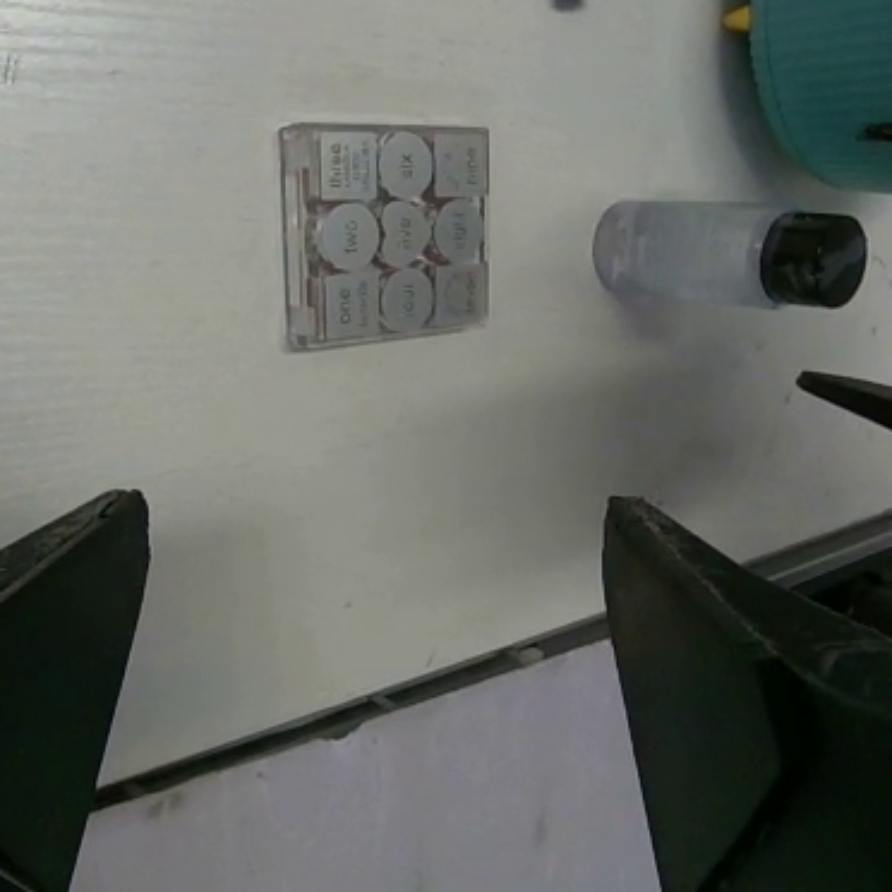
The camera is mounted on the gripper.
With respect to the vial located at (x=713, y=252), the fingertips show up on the left side of the frame.
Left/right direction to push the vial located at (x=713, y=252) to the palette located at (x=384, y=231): left.
